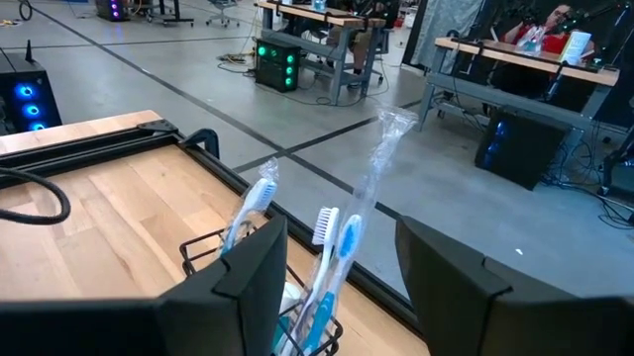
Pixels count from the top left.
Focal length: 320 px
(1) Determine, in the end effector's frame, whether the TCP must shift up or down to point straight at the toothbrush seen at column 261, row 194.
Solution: For pointing at the toothbrush seen at column 261, row 194, the required vertical shift in the gripper frame is down.
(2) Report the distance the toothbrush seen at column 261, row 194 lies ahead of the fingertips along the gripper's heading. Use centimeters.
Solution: The forward offset of the toothbrush seen at column 261, row 194 from the gripper's fingertips along the gripper's pointing direction is 13.5 centimeters.
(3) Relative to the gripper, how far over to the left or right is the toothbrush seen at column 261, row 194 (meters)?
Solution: Centering the tool tip on the toothbrush seen at column 261, row 194 calls for a sideways translation of 0.053 meters left.
